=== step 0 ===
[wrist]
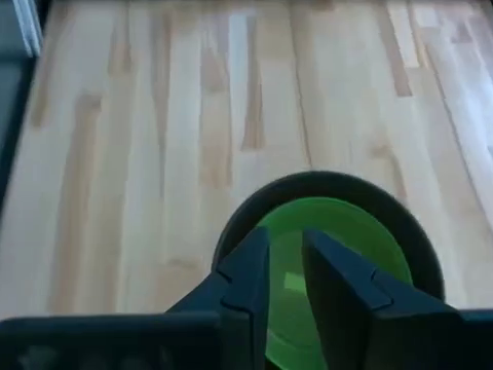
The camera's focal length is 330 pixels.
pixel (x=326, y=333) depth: 8.3 cm.
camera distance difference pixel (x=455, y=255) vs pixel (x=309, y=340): 16.2 cm.
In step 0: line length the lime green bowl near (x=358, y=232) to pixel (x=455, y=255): 23.2 cm.
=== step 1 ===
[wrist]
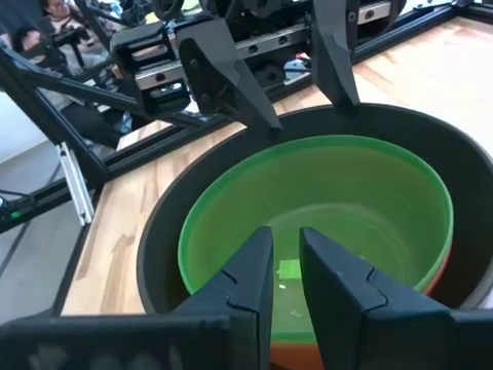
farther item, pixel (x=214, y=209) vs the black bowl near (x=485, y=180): Pixel (x=214, y=209).
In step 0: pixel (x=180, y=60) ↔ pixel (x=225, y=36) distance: 8.2 cm.
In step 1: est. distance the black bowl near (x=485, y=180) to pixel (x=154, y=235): 14.6 cm.
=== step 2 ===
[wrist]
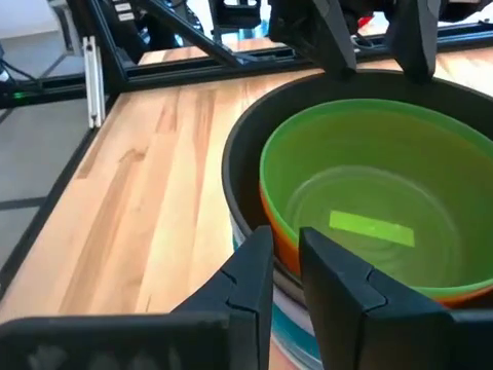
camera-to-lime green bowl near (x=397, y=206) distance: 17.8 cm.
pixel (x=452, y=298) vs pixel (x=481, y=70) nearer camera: Pixel (x=452, y=298).
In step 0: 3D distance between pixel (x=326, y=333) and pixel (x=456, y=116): 49.1 cm.
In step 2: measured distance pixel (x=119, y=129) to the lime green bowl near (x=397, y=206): 47.0 cm.
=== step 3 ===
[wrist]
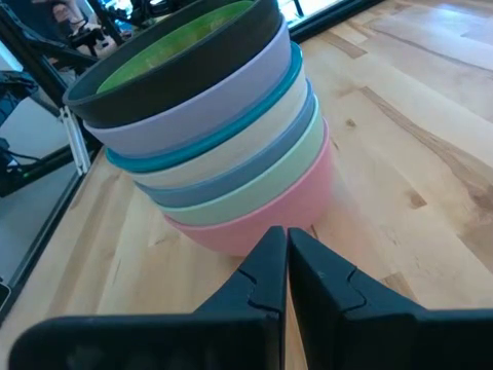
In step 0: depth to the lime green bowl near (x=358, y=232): 24.1 cm.
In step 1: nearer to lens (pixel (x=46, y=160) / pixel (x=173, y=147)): Pixel (x=173, y=147).
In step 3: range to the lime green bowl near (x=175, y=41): 26.8 cm.
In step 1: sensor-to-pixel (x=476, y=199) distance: 12.9 cm.
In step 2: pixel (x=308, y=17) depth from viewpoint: 19.4 cm.
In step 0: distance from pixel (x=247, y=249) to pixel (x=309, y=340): 17.4 cm.
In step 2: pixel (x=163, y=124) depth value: 53.4 cm.
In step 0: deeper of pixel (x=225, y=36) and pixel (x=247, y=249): Pixel (x=225, y=36).
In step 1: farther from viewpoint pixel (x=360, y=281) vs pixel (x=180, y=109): Pixel (x=180, y=109).
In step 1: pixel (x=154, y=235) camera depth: 16.6 cm.
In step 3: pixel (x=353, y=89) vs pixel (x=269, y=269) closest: Pixel (x=269, y=269).
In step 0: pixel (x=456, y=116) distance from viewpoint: 46.2 cm.
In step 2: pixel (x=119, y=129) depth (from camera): 54.0 cm.
